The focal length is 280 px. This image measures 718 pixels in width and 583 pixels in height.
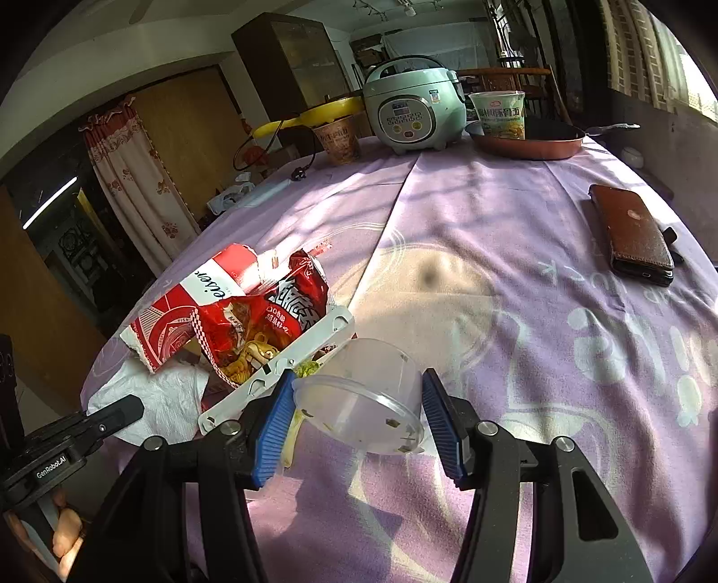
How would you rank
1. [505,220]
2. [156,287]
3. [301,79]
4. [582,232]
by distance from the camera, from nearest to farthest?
[582,232] < [505,220] < [156,287] < [301,79]

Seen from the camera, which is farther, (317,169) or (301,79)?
(301,79)

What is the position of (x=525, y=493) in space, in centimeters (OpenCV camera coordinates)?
(8.3, 9.5, 9.7)

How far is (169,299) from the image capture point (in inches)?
6.38

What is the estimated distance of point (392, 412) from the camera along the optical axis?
3.54 inches

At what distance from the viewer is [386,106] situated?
1.419 feet

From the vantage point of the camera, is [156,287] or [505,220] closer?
[505,220]

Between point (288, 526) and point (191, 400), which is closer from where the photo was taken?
point (288, 526)

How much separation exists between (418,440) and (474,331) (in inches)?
4.22

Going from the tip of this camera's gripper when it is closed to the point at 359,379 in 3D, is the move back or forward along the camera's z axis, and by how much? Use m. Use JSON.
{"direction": "back", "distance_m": 0.034}

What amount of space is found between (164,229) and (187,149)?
0.704 meters

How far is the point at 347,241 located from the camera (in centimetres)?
32.3

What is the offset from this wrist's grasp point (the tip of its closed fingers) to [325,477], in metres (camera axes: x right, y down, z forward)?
(-0.022, 0.066, 0.013)

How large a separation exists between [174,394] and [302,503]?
104 millimetres

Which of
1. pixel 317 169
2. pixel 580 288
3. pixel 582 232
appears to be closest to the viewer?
pixel 580 288

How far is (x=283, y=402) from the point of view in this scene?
0.096 m

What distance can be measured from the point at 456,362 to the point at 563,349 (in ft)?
0.249

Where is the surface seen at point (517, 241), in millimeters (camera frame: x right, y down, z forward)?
(150, -61, 230)

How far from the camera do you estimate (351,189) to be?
452 millimetres

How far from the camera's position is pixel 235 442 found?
0.068 metres

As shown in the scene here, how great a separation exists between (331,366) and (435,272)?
163mm

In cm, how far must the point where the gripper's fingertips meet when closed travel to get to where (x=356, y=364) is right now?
3.0

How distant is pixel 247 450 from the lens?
6.8 centimetres

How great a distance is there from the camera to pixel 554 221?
0.233m

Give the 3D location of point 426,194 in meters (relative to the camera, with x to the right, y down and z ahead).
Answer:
(0.090, -0.152, 0.350)

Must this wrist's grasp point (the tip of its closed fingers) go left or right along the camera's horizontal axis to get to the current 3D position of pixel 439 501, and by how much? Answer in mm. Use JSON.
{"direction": "right", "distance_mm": 39}

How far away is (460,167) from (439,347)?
35.0cm
